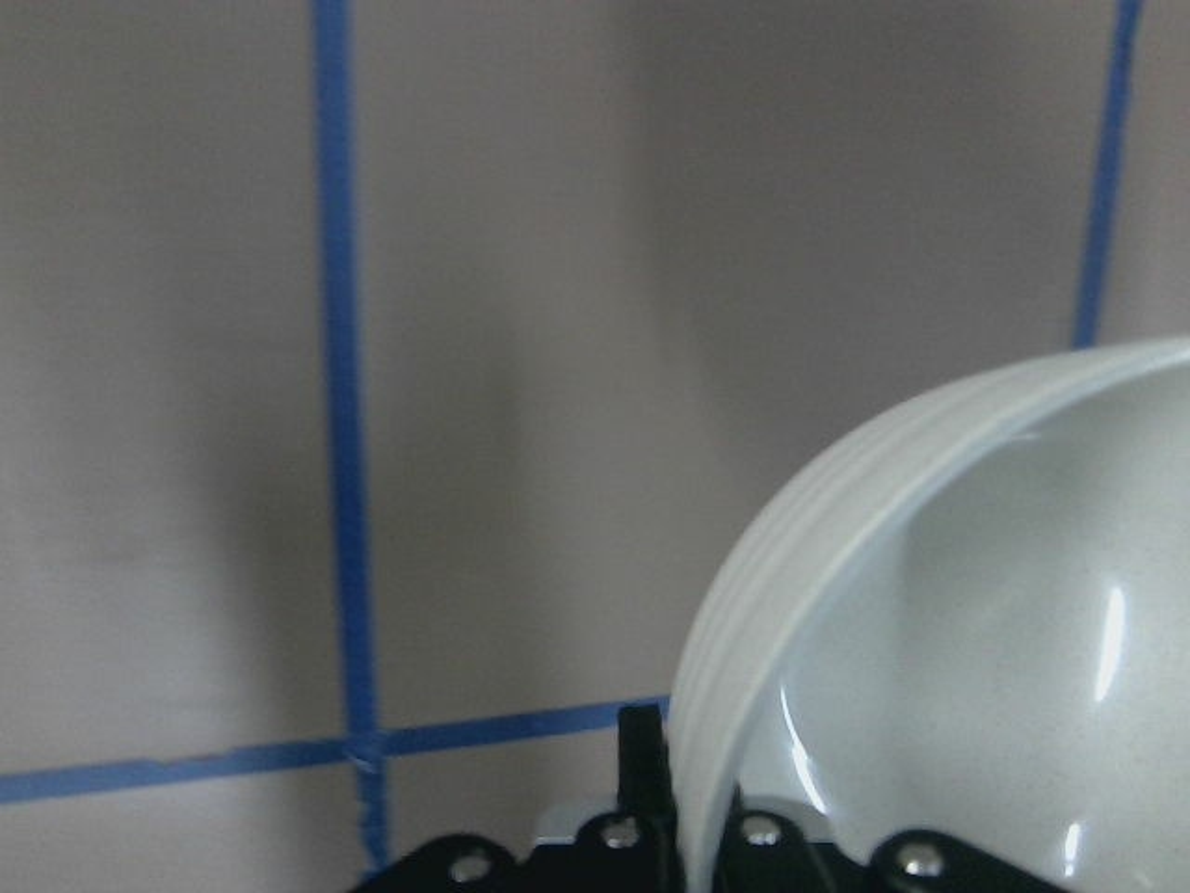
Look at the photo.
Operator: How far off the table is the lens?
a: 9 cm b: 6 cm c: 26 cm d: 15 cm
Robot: c
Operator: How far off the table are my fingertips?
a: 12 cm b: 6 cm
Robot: a
